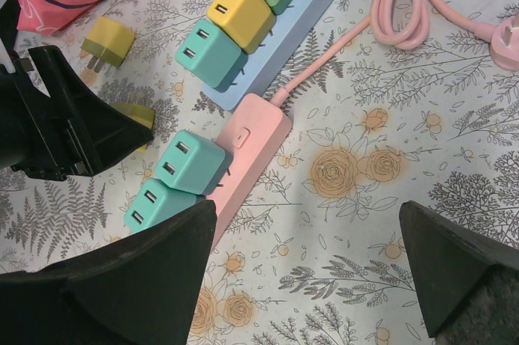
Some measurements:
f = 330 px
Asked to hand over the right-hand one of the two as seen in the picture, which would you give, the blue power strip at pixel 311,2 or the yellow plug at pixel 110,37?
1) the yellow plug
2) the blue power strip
2) the blue power strip
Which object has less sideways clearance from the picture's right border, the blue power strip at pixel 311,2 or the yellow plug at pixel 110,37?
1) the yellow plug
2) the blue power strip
2) the blue power strip
